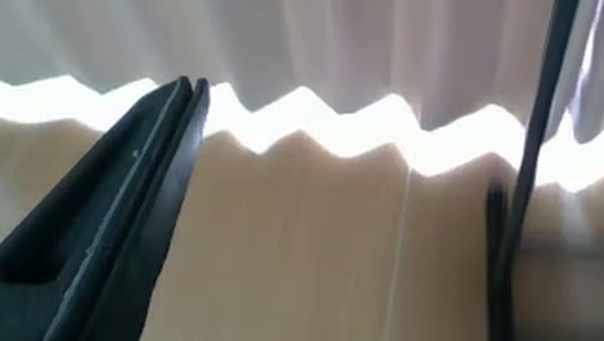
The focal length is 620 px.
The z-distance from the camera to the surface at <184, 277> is 114 cm.
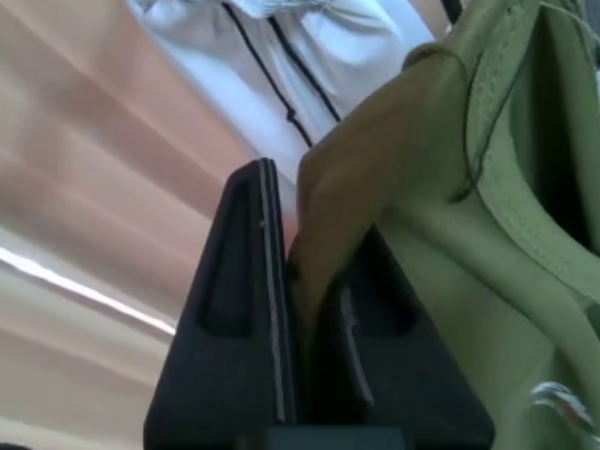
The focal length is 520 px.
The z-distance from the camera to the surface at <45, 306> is 74 cm.
